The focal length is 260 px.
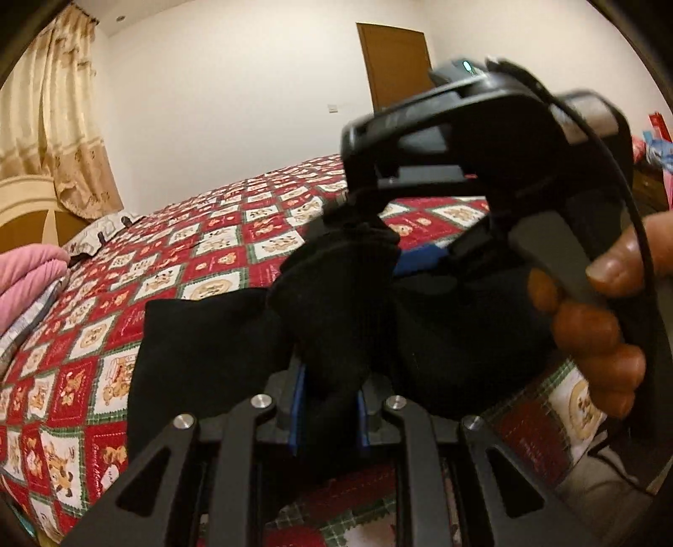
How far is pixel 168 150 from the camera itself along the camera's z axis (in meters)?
1.69

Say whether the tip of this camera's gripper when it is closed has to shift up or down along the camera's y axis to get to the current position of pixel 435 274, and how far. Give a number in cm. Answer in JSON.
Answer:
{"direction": "up", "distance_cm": 4.3}

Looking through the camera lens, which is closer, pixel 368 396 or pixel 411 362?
pixel 368 396

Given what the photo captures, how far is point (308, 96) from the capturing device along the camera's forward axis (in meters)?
1.93

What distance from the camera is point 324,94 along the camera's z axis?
1966mm

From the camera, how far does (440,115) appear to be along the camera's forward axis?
0.07m

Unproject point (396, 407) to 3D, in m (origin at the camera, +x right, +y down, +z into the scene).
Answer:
(0.021, 0.038, 0.073)

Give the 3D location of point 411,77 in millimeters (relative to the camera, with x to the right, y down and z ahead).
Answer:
(901, -2289, 2009)

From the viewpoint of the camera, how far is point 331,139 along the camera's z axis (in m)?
2.20

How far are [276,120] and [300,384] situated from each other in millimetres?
2462

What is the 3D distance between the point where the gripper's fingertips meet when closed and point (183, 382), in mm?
93

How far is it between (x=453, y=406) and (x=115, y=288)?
520 millimetres

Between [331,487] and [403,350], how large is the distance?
8.9 cm

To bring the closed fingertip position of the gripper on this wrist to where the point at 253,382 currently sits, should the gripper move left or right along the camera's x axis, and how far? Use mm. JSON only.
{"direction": "left", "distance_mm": 43}

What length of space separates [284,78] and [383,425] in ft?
8.64

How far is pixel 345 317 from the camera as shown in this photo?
0.325 feet

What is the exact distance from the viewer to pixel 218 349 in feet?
0.50

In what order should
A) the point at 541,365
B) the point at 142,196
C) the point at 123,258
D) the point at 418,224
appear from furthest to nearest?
the point at 142,196
the point at 123,258
the point at 418,224
the point at 541,365

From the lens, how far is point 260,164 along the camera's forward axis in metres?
2.08

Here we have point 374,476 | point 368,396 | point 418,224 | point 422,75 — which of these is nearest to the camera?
point 368,396

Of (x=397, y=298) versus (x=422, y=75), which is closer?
(x=397, y=298)

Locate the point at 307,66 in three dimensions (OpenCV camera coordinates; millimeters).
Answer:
(-204, -2097, 1773)

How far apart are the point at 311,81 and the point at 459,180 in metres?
2.60

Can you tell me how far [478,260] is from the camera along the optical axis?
14.3 centimetres

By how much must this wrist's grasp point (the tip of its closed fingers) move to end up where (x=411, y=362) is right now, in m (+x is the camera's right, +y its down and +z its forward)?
(0.047, 0.008, 0.005)

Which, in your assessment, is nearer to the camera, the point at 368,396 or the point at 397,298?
the point at 368,396

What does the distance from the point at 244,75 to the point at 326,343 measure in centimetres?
256.9
